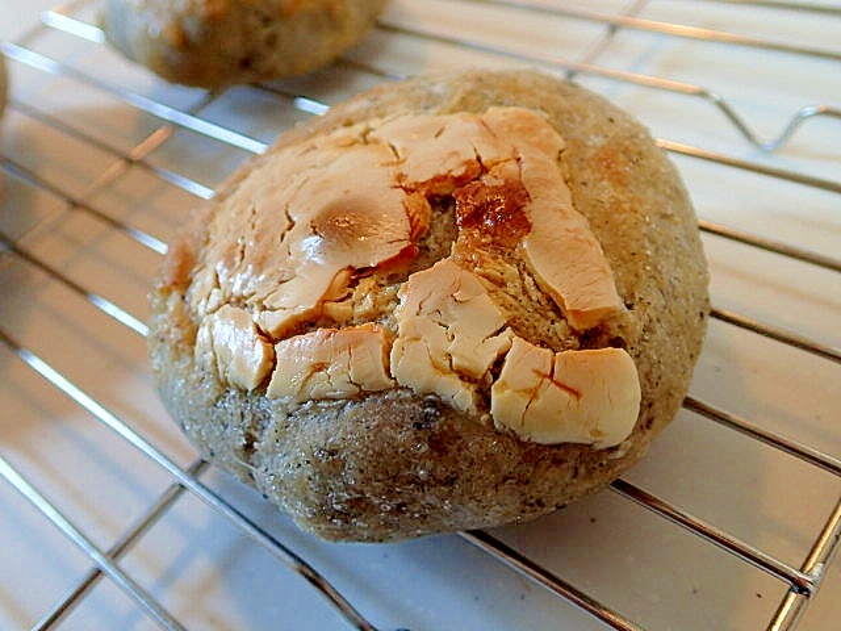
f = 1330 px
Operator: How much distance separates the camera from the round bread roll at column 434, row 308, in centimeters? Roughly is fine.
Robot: Roughly 23cm from the viewpoint.
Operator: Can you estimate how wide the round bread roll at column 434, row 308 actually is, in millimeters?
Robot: Just about 98mm.
